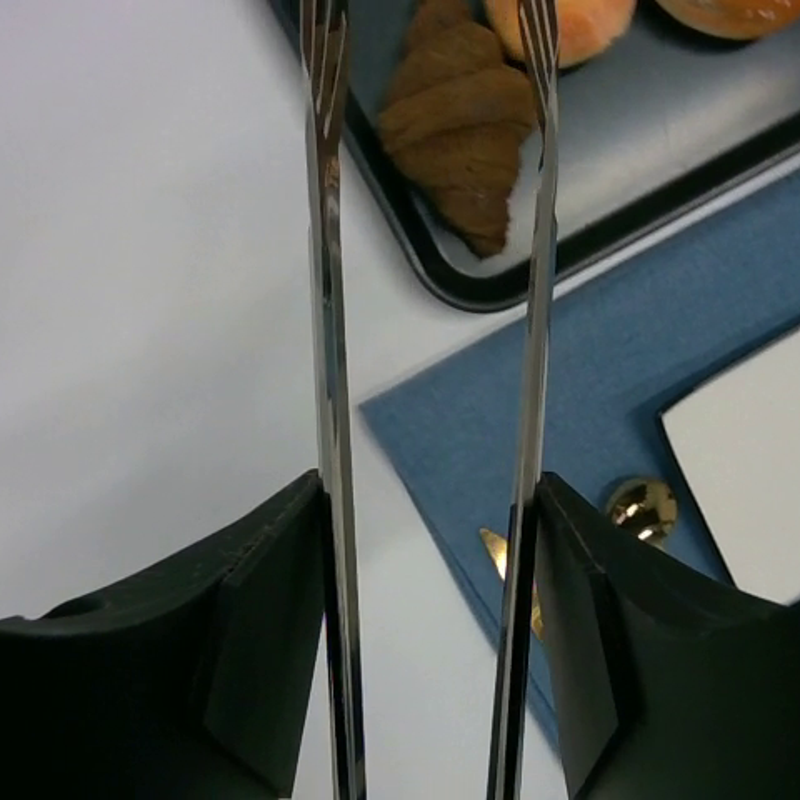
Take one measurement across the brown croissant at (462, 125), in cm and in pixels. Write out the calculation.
Physical span ≈ 6.2 cm
Edges: (386, 107), (522, 140)
Span in pixels = sqrt((522 - 386)^2 + (140 - 107)^2) = 140 px
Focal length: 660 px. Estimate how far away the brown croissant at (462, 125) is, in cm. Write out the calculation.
Distance = focal length * physical span / span in pixels = 660 * 6.2 / 140 = 29.2 cm
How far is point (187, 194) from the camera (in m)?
0.319
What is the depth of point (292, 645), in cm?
11.1
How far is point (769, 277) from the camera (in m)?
0.337
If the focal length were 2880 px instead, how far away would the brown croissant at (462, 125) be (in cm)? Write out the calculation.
Distance = focal length * physical span / span in pixels = 2880 * 6.2 / 140 = 127.5 cm
